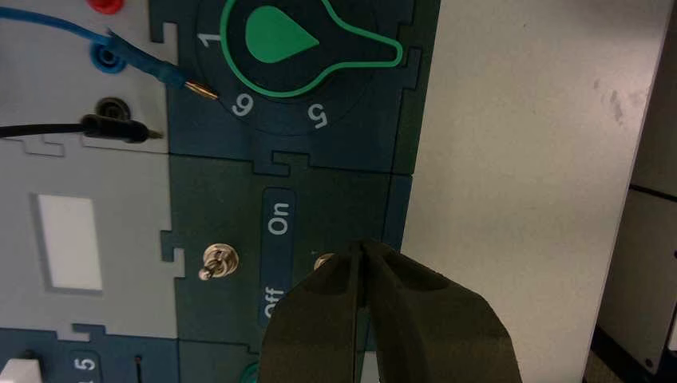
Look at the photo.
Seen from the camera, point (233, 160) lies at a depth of 156 mm.
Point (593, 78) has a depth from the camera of 233 mm.
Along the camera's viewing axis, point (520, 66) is 231 mm out.
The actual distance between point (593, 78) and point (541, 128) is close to 45 mm.
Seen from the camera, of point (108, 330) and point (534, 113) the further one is point (534, 113).
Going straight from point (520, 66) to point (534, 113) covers 34 mm.
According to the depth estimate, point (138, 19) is 139 mm from the camera.
